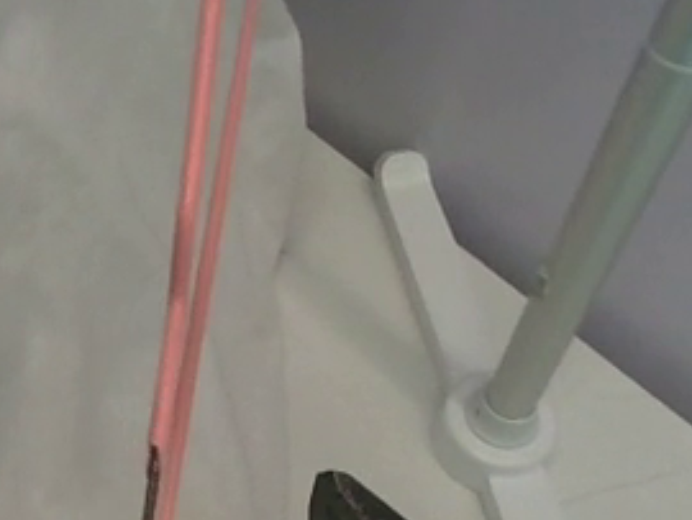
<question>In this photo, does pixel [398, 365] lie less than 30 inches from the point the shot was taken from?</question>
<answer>Yep</answer>
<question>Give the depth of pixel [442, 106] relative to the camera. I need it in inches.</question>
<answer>About 23.5 inches</answer>
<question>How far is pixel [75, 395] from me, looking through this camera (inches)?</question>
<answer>About 15.0 inches</answer>
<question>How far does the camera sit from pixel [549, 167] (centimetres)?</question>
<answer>About 56.6 centimetres</answer>
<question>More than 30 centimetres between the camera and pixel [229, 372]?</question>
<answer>Yep</answer>
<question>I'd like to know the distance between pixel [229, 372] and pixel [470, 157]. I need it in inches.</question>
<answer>About 8.6 inches</answer>
